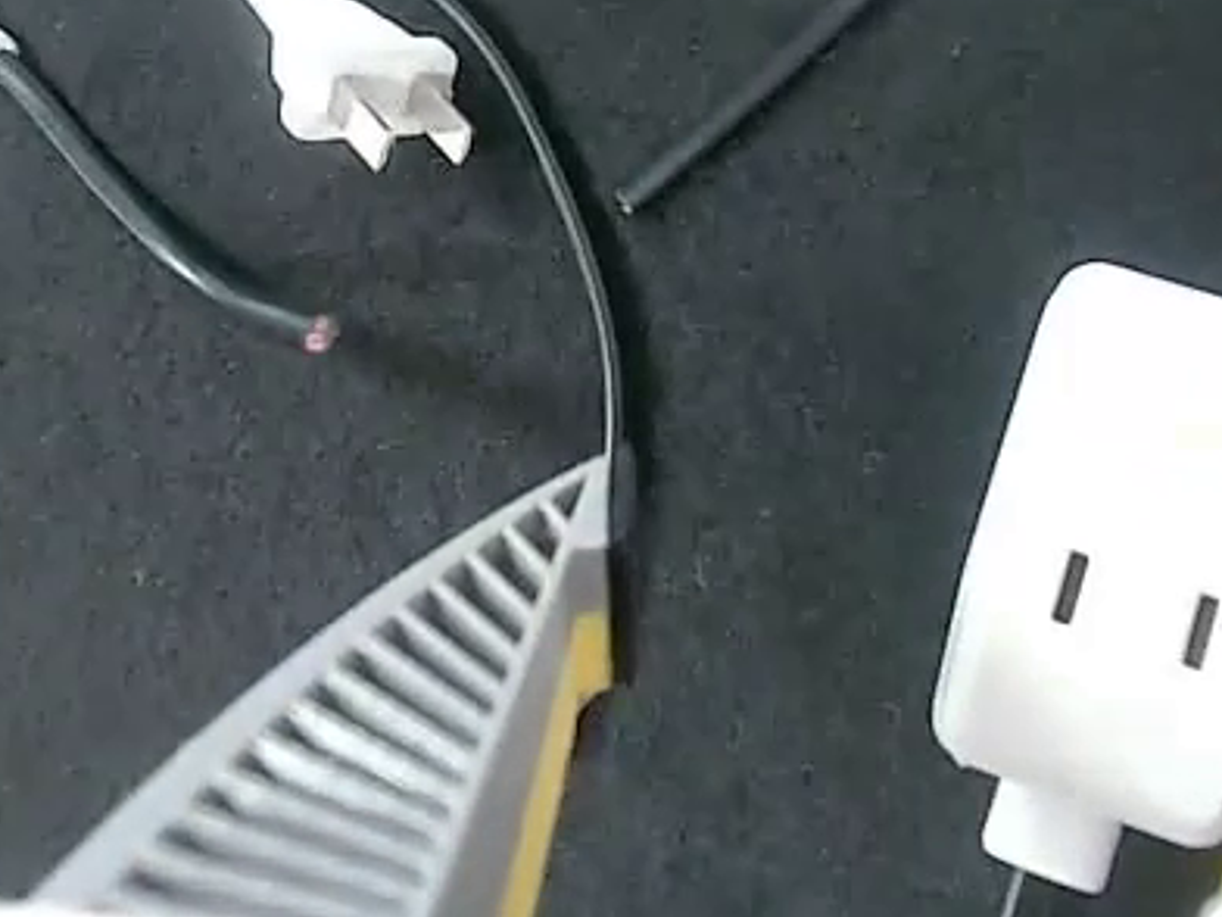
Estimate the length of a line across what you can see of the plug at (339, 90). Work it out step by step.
True size ≈ 2.1 cm
Endpoints: (314, 139), (379, 14)
Size in the image = √((379 - 314)² + (139 - 14)²) = 141 px
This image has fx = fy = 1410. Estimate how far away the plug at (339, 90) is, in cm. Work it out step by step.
Distance from the camera = focal length × true size / size in the image = 1410 × 2.1 / 141 = 21.0 cm
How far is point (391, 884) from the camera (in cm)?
8.2
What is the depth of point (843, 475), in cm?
16.5
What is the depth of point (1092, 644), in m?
0.131
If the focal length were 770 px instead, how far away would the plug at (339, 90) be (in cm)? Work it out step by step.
Distance from the camera = focal length × true size / size in the image = 770 × 2.1 / 141 = 11.5 cm
